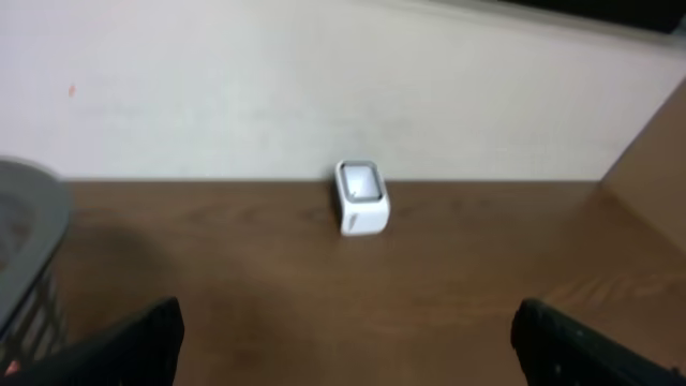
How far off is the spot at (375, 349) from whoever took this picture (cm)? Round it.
Roughly 48 cm
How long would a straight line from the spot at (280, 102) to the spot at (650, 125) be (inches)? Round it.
Roughly 37 in
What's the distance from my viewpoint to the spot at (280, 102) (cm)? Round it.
Roughly 60 cm
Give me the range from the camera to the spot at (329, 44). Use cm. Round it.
Roughly 56 cm
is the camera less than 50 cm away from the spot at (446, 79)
No
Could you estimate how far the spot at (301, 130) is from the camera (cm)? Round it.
Roughly 65 cm
